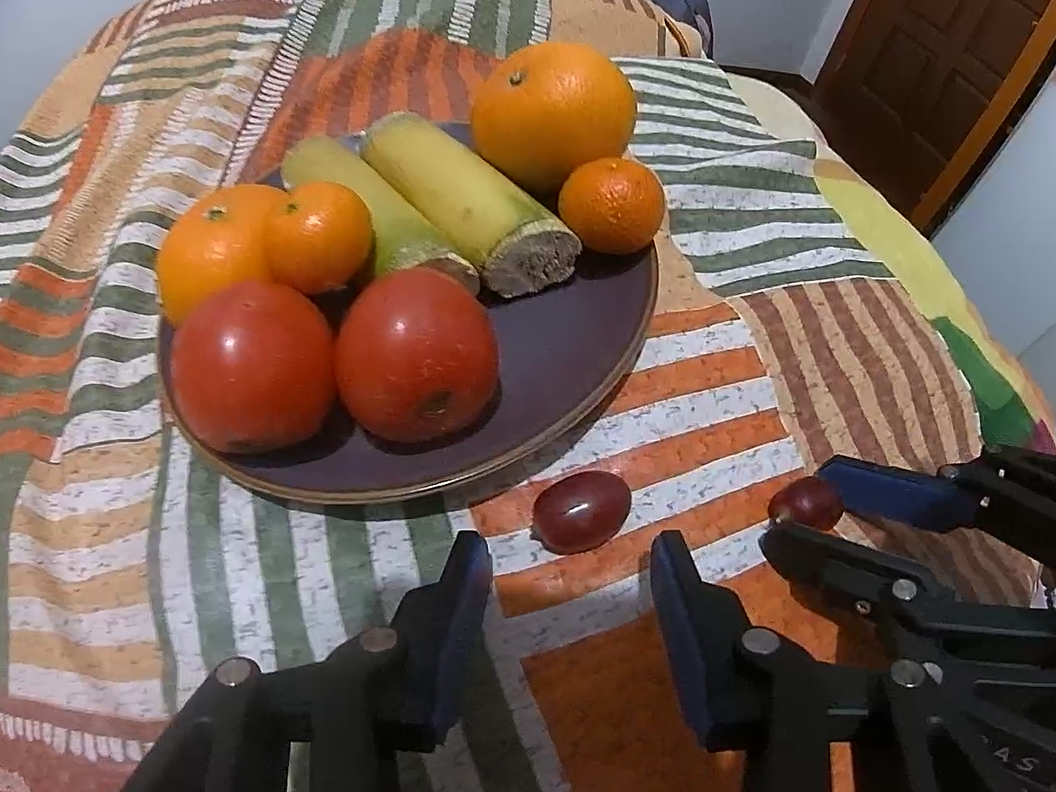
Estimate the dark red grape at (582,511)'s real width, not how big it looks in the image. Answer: 1.1 inches
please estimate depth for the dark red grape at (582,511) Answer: 5.2 inches
